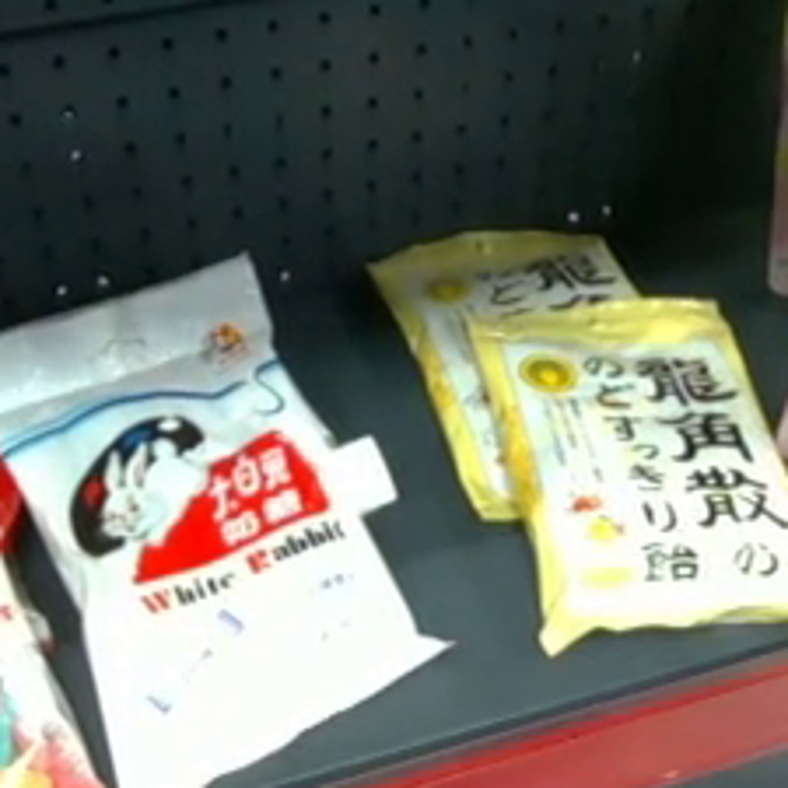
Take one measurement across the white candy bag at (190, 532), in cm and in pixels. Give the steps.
Physical size ≈ 14.0 cm
Edges: (63, 580), (375, 464)
Size in the image = sqrt((375 - 63)^2 + (580 - 464)^2) = 333 px
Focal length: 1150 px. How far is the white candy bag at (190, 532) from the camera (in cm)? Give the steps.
Distance = focal length * physical size / size in the image = 1150 * 14.0 / 333 = 48.3 cm
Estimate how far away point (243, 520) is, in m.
0.47
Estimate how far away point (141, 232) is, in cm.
57.3
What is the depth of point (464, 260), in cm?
61.4
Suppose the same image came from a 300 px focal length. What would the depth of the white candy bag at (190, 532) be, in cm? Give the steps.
Distance = focal length * physical size / size in the image = 300 * 14.0 / 333 = 12.6 cm
